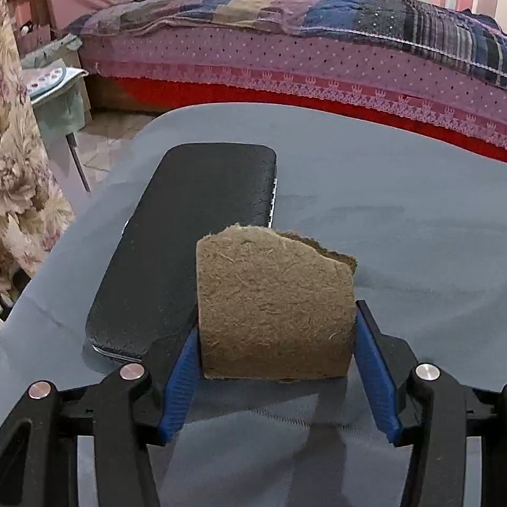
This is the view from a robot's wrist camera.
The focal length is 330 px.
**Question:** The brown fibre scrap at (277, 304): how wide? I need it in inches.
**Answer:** 2.1

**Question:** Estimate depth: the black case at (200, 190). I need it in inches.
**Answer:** 7.5

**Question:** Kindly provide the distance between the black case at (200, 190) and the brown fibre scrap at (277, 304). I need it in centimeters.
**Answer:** 11.0

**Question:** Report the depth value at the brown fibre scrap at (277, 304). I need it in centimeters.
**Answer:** 10.4

